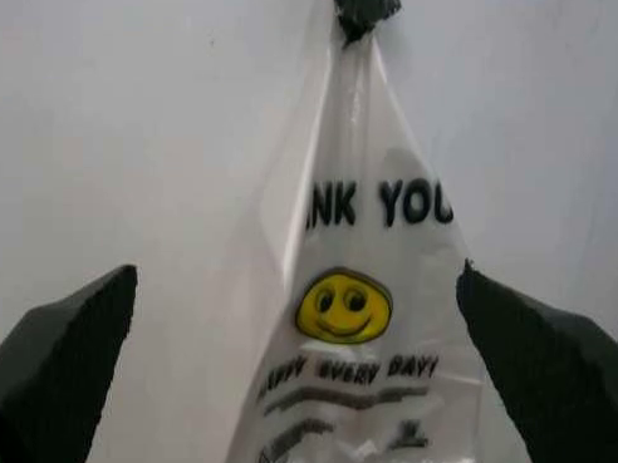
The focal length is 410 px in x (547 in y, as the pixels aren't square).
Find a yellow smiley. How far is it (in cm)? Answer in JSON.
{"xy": [346, 308], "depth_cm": 43.8}
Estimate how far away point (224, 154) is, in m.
0.37
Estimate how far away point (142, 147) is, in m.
0.35
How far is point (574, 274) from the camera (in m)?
0.55
